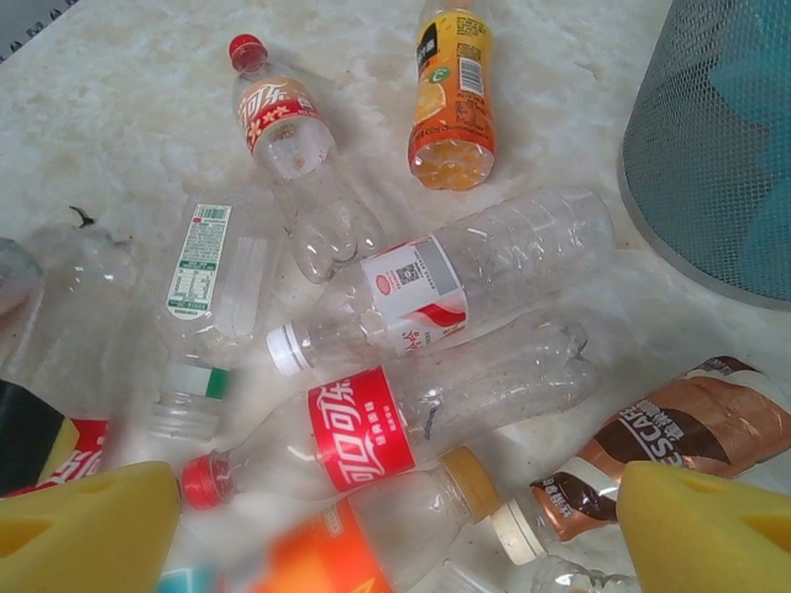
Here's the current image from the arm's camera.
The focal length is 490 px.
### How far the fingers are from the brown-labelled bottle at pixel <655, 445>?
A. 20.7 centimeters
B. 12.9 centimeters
A. 20.7 centimeters

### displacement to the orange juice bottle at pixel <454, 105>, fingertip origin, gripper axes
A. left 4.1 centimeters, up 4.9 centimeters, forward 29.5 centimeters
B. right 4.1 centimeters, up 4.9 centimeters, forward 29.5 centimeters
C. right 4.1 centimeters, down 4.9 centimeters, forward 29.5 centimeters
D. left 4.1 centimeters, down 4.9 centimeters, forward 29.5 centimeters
B. right 4.1 centimeters, up 4.9 centimeters, forward 29.5 centimeters

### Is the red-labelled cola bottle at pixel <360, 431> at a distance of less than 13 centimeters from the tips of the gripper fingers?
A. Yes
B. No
B. No

